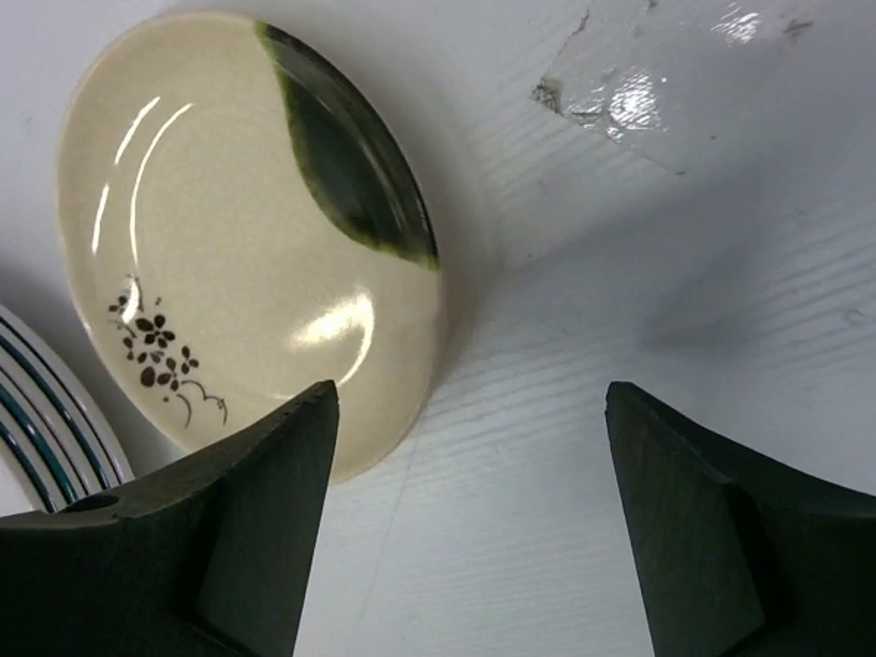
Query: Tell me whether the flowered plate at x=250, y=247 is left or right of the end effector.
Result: left
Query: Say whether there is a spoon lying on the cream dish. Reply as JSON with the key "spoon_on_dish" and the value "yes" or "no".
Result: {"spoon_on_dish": "no"}
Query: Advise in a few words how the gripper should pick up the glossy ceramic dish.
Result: Grip the rim gently.
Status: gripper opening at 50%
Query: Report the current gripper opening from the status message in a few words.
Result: 50%
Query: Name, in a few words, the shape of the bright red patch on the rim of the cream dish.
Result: The patch is dark green, not red.
